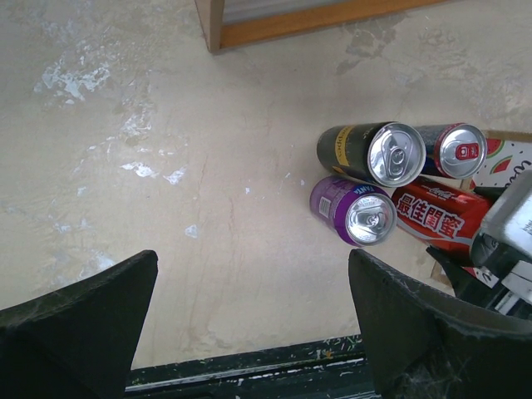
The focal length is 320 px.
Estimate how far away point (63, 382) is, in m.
0.08
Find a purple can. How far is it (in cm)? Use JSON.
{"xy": [359, 211], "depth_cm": 31.3}
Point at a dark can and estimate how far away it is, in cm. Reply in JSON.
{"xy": [383, 154], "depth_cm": 27.1}
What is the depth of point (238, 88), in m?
0.38
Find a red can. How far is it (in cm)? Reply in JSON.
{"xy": [442, 215], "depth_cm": 29.1}
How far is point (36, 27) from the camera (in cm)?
33.2
